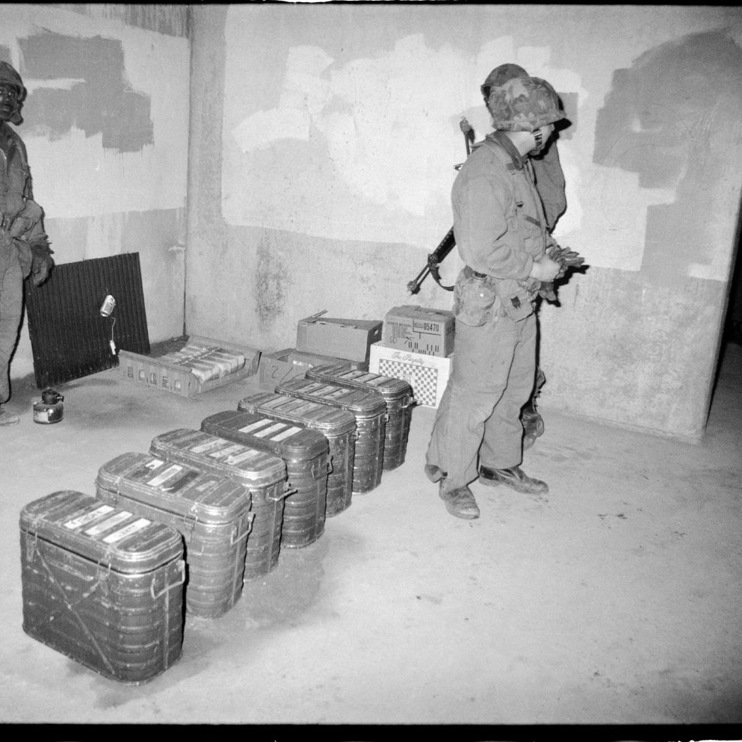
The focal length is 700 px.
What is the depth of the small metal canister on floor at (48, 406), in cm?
444.1
